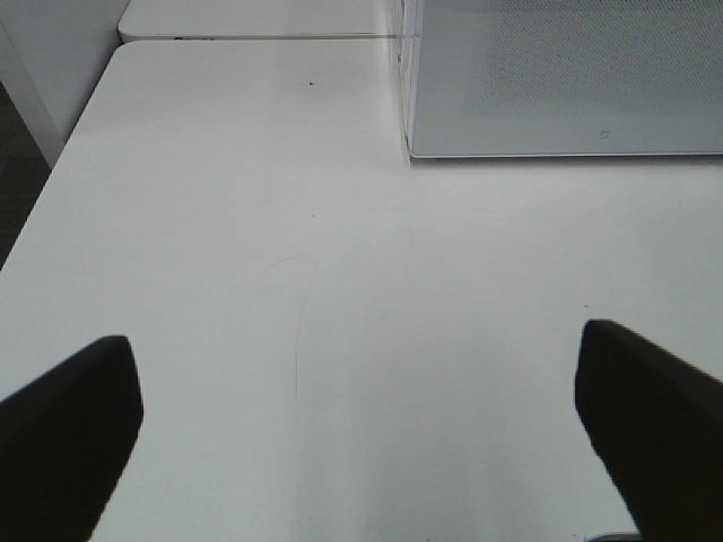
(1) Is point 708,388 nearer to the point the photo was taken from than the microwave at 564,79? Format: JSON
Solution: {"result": true}
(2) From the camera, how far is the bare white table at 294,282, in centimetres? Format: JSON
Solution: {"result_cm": 45.5}
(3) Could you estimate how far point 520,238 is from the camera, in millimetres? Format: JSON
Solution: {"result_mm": 483}
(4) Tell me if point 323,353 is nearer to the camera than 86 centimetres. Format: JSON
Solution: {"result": true}
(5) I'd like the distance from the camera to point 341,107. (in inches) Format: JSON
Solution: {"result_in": 24.0}
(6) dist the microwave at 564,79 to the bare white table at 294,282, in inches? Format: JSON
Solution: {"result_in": 11.2}
